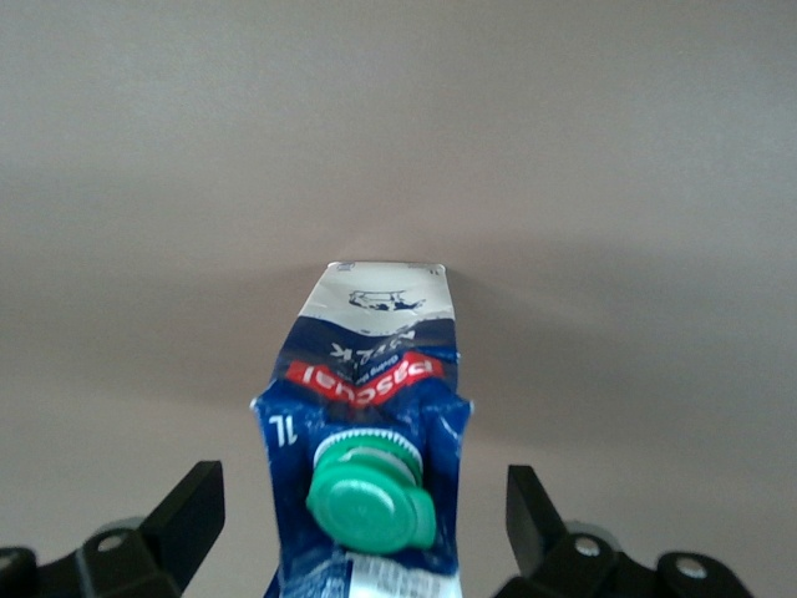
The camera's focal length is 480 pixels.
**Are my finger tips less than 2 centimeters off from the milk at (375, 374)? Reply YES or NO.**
NO

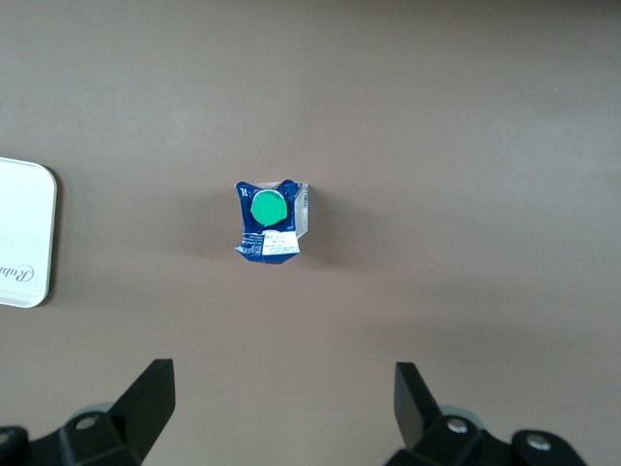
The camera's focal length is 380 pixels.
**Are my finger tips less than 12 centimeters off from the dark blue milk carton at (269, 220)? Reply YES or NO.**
NO

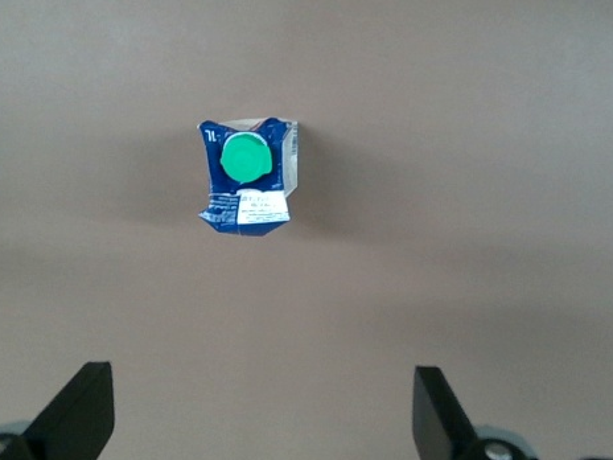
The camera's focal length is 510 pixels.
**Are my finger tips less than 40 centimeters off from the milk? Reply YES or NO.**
YES

